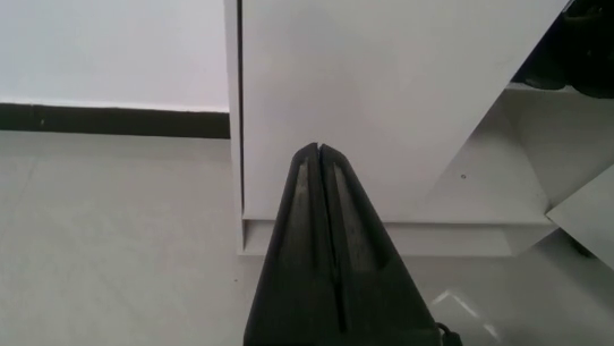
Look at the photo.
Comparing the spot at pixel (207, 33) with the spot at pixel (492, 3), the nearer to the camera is the spot at pixel (492, 3).
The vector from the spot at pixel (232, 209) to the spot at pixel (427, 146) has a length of 0.390 m.
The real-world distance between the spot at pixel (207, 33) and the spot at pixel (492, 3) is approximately 0.441 m.
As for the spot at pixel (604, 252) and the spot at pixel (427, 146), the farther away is the spot at pixel (604, 252).
